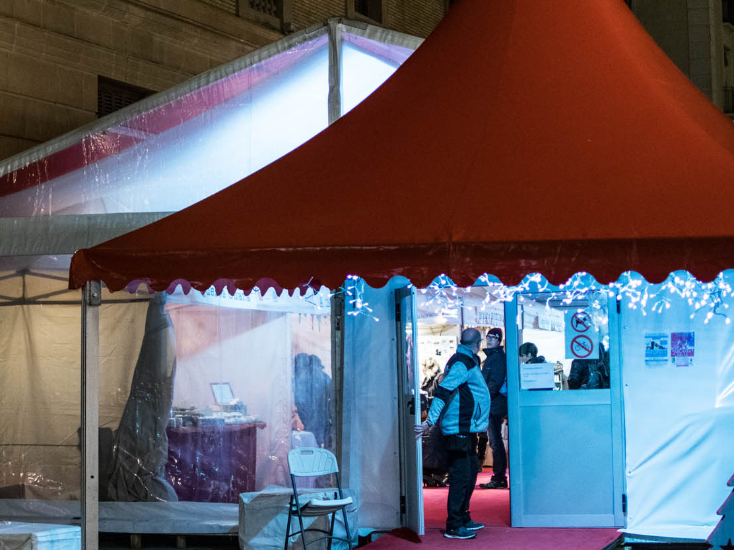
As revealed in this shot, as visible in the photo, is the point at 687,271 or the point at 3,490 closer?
the point at 687,271

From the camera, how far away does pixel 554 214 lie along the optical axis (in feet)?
26.4

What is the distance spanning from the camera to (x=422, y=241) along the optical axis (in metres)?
8.05

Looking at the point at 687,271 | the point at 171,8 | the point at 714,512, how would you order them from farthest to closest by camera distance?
the point at 171,8
the point at 714,512
the point at 687,271

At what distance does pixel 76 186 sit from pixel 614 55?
500 cm

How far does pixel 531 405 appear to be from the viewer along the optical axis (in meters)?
12.9

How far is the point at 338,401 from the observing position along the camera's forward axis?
40.4 ft

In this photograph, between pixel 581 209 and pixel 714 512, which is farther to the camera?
pixel 714 512

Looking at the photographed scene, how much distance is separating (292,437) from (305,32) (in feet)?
11.4

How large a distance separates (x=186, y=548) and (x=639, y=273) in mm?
5719

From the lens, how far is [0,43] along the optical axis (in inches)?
683

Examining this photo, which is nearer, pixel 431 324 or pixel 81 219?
pixel 81 219

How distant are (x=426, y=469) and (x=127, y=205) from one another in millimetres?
6867

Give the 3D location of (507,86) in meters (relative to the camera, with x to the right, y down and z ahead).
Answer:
(0.88, -1.18, 9.04)

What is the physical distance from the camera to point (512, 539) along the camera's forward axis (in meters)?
12.1

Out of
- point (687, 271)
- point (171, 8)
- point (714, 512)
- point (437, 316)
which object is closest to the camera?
point (687, 271)

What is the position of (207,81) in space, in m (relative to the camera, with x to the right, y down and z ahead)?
(-1.36, -1.65, 12.15)

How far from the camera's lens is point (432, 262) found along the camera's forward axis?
26.3 ft

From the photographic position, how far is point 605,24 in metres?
9.46

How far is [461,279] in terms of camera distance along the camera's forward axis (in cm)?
799

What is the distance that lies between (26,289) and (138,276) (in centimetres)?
422

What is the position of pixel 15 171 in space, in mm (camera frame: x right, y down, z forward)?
(-2979, -876, 12009)

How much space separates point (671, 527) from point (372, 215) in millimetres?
4645
